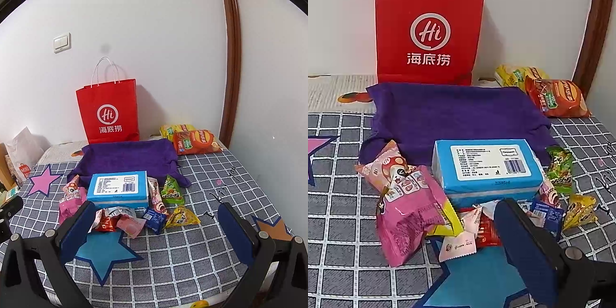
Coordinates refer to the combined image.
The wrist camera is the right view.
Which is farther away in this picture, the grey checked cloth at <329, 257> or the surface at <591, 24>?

Looks like the surface at <591, 24>.

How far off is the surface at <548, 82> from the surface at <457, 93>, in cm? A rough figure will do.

Roughly 24 cm in a straight line.

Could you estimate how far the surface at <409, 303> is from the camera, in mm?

Approximately 243 mm.

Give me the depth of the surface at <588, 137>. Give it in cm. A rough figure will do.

That's 58 cm.

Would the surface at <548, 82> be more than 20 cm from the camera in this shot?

Yes

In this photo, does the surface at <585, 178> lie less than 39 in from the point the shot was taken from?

Yes

